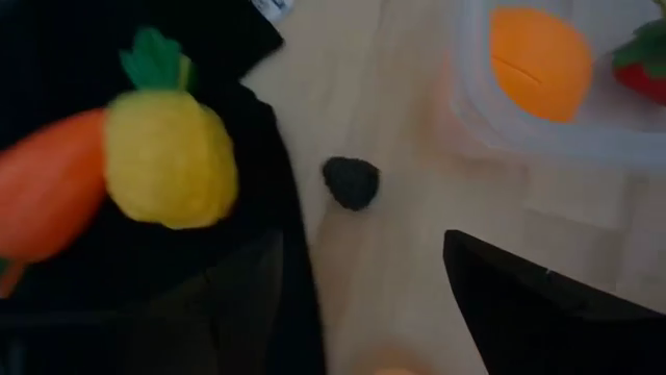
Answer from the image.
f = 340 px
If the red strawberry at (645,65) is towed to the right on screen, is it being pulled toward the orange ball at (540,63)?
no
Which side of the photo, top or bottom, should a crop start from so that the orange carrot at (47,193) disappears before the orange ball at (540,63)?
bottom
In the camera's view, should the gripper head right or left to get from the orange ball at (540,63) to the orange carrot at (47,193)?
left
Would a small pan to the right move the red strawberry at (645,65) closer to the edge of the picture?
no
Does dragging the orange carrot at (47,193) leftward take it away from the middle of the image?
yes
